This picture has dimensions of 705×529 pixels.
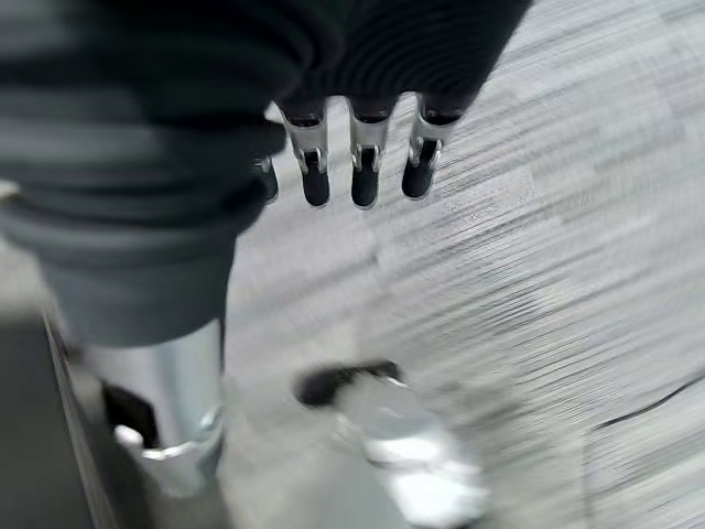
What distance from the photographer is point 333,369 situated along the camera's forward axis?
24.71 inches

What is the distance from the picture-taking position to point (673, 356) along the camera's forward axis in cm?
55.8

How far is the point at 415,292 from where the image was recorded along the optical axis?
2.035ft

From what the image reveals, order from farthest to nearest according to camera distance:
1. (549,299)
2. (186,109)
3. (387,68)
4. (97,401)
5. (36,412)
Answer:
(549,299) → (97,401) → (36,412) → (387,68) → (186,109)

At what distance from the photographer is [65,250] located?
5.3cm

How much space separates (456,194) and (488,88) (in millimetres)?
217

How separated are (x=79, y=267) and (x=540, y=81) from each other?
81.8 centimetres

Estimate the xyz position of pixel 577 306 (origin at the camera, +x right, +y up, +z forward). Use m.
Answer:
(0.408, -0.044, 0.585)

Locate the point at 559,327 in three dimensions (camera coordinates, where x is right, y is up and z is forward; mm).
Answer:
(375, -79, 583)

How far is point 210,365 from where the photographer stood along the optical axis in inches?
3.39

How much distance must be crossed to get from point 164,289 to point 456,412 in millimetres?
614

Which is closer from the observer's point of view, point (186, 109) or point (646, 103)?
point (186, 109)

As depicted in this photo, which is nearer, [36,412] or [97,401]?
[36,412]

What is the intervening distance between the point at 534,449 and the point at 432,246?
0.371 metres

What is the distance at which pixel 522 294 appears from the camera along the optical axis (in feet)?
1.960

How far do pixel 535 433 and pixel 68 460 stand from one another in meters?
0.659

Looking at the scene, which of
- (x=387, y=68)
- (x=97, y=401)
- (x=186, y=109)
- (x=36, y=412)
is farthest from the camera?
(x=97, y=401)

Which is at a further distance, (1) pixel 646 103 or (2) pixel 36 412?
(1) pixel 646 103

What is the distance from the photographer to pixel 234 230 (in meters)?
0.068

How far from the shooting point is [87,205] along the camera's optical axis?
0.051 meters

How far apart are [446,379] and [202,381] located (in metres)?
0.572

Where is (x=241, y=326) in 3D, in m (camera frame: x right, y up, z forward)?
(-0.178, -0.088, 0.662)

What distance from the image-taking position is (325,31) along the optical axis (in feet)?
0.204
